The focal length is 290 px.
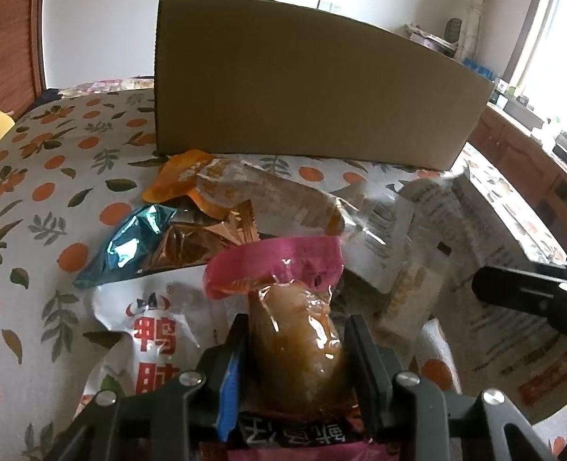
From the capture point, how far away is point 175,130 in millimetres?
198

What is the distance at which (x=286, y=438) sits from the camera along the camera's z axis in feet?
0.260

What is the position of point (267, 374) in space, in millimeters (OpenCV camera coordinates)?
(-6, 48, 89)

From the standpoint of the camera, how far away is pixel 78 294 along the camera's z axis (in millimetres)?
118

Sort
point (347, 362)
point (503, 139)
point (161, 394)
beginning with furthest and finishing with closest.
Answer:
point (503, 139) → point (347, 362) → point (161, 394)

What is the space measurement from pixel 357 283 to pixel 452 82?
20.6cm

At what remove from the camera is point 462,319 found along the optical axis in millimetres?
127

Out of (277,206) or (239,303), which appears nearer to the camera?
(239,303)

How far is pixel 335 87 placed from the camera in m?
0.197

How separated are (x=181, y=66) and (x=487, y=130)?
157.7 centimetres

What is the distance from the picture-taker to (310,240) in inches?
4.96

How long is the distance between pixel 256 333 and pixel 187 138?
16.5 cm

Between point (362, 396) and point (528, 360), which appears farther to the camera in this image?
point (528, 360)

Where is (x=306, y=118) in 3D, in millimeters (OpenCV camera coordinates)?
(17, -87, 216)

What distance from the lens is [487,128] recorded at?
3.895ft

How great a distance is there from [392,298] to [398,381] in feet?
0.226

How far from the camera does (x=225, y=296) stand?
115mm

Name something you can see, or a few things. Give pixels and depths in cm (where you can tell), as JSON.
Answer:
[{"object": "teal wrapper", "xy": [127, 242], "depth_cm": 12.7}, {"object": "white red-lettered bag", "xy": [151, 328], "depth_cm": 10.1}, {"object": "orange pack", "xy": [180, 176], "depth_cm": 17.7}, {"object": "orange-print cloth", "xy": [18, 200]}, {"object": "pink snack pack", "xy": [298, 337], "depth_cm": 9.0}]
